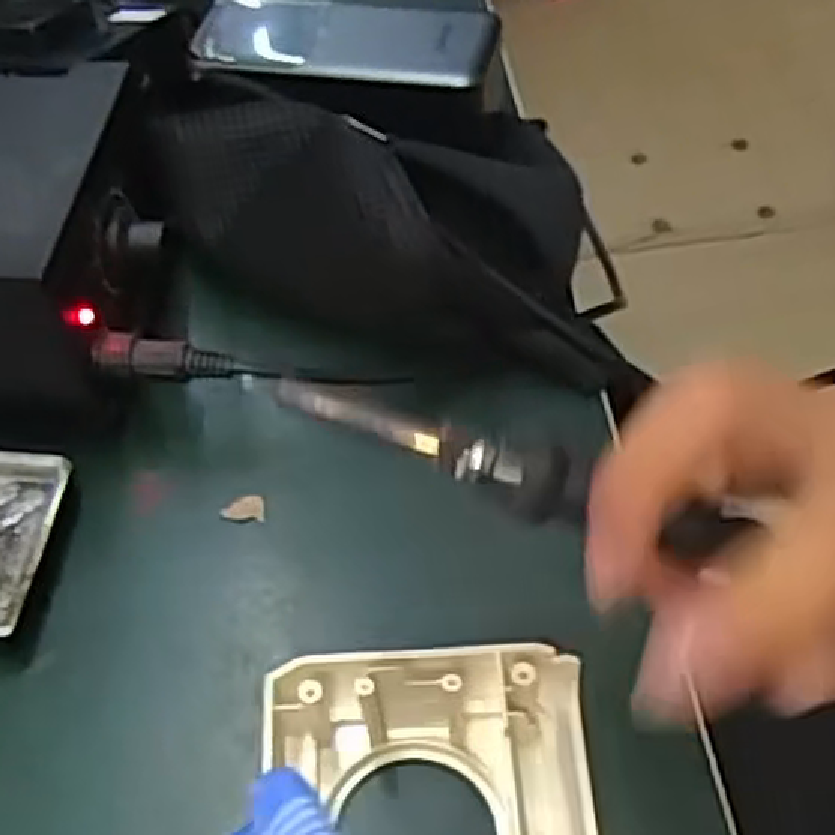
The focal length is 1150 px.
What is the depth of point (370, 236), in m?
0.414
